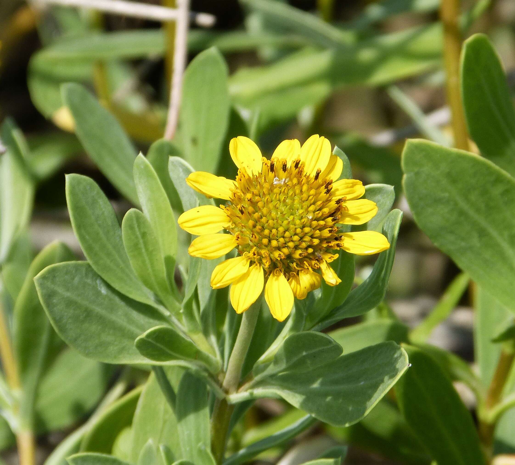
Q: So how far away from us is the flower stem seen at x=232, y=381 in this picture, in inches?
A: About 5.0 in
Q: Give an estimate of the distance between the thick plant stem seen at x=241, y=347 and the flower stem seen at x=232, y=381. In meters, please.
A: About 0.007 m
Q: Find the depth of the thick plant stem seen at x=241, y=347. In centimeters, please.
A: About 12.1 cm
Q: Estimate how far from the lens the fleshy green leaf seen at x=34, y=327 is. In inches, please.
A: About 6.1 in
